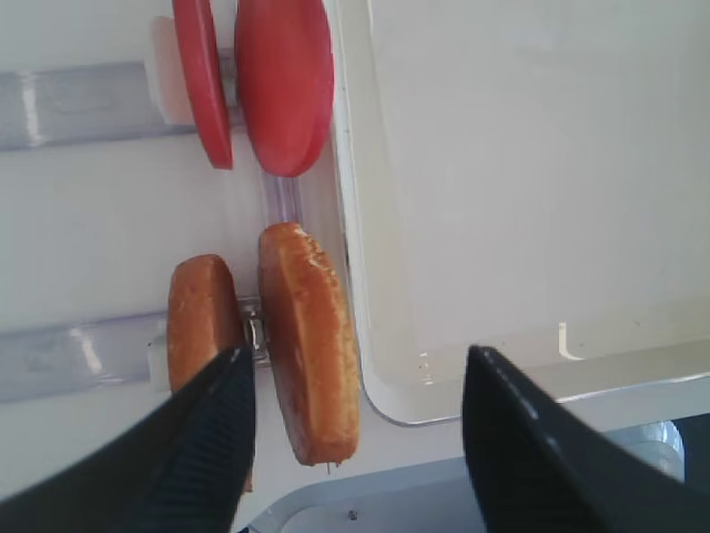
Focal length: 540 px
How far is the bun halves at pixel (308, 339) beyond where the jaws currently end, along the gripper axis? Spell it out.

Five centimetres.

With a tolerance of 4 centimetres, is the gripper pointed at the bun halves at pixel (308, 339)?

Yes.

